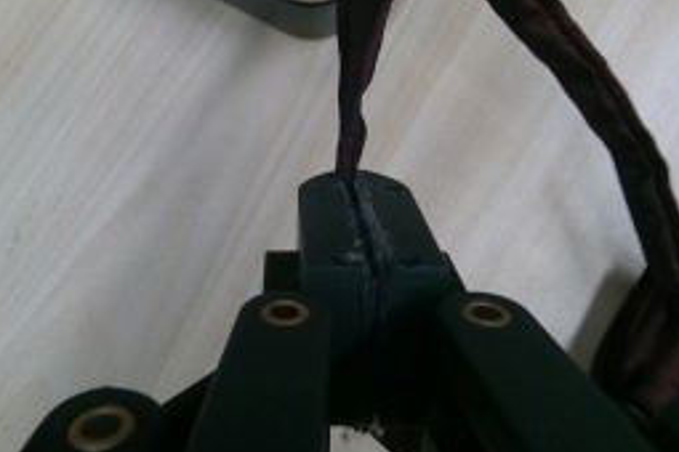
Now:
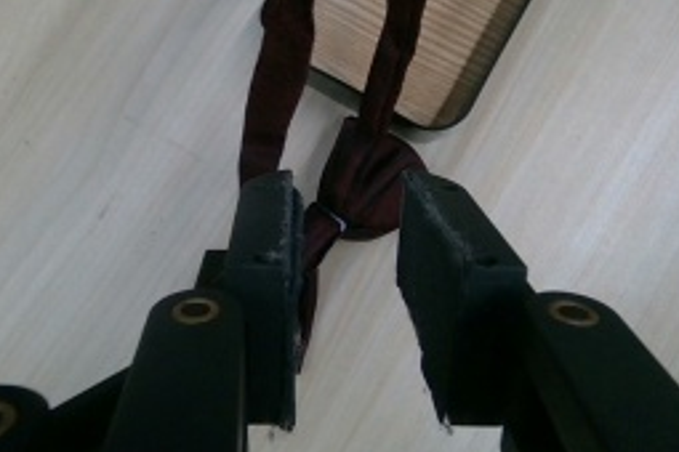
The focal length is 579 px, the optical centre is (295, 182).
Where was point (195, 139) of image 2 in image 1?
[14, 45]
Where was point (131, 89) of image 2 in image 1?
out of view
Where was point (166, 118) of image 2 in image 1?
out of view
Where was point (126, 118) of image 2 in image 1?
out of view
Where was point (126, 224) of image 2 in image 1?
out of view
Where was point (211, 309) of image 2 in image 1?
on the gripper
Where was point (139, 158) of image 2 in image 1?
out of view
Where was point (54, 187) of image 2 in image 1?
out of view
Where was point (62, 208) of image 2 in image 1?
out of view
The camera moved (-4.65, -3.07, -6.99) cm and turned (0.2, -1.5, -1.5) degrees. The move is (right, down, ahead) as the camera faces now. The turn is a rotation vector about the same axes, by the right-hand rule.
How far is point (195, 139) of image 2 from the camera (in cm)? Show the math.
In image 1: (14, 45)
Lens distortion: small
Without the rotation = (14, 45) rotated by (-0.2, 1.5, 1.5) degrees = (36, 42)
Shift in x = 36 - 195 = -159 px
Pixels from centre = 36 - 295 = -259 px
Depth = (focal length * move right - pixels from centre * move ahead) / shift = (579 * (-4.65) - (-259) * (-6.99)) / (-159) = (-2692.35 - 1810.41) / (-159) = -4502.76 / (-159) = 28.3 cm
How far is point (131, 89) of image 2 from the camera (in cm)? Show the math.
In image 1: out of view, so can't triangulate
Depth ~ 28.4 cm
